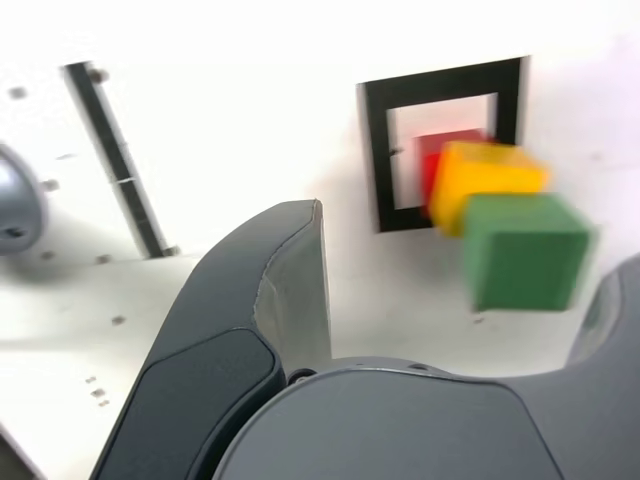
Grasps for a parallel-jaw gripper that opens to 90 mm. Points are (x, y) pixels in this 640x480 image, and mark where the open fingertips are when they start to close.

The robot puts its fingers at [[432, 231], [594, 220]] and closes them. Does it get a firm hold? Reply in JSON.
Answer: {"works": true}

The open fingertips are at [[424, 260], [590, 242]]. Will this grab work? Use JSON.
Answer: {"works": true}

